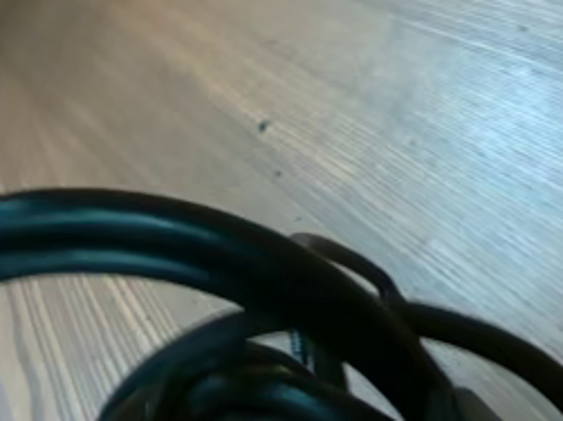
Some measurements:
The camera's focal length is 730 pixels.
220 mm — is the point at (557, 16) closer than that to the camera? no
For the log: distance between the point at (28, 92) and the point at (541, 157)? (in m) Close to 0.569 m.
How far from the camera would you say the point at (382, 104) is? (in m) 0.390 m.
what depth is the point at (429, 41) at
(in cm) It's 38.2 cm away.
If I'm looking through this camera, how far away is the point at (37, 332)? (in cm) 55.3 cm, roughly.
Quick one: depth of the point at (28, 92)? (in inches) About 29.0 in from the camera.
